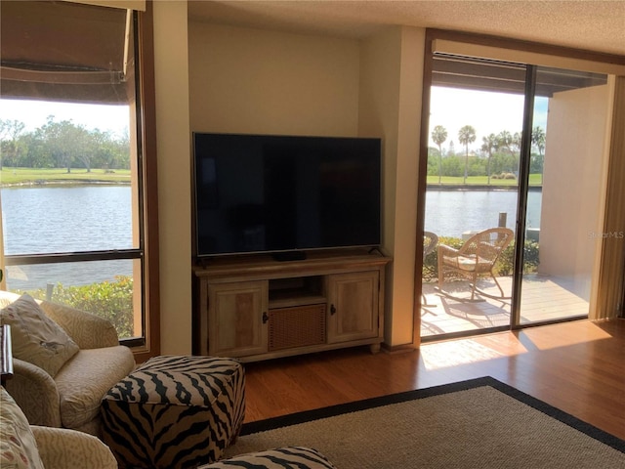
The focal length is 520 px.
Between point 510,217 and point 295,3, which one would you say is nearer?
point 295,3

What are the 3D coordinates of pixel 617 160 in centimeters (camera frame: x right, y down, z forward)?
(280, -68, 480)

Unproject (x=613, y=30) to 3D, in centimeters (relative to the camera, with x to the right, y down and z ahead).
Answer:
(219, -148, 380)

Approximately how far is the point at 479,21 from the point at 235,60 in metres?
1.74

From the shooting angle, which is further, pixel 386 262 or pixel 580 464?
pixel 386 262

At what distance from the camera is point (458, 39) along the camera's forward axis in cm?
392

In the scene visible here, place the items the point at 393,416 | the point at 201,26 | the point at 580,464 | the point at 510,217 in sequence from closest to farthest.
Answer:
the point at 580,464, the point at 393,416, the point at 201,26, the point at 510,217

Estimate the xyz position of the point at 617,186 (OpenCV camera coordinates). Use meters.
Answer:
(2.82, -0.45, 4.84)

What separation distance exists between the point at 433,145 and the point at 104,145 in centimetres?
243

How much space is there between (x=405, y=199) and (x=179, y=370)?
86.4 inches

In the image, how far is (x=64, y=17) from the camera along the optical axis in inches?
116

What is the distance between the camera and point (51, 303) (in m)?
2.77

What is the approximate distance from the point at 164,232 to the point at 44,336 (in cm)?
103

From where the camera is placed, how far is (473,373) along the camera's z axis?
357cm

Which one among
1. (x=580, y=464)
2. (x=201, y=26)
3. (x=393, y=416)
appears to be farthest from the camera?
(x=201, y=26)

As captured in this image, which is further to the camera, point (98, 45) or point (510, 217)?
point (510, 217)

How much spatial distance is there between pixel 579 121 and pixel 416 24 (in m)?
2.02

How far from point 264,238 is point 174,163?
0.82 meters

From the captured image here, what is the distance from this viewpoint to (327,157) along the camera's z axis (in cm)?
380

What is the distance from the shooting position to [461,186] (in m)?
4.28

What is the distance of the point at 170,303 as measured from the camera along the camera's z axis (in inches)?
130

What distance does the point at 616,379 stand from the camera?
3.51 m

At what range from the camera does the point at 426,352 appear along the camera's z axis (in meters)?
4.03
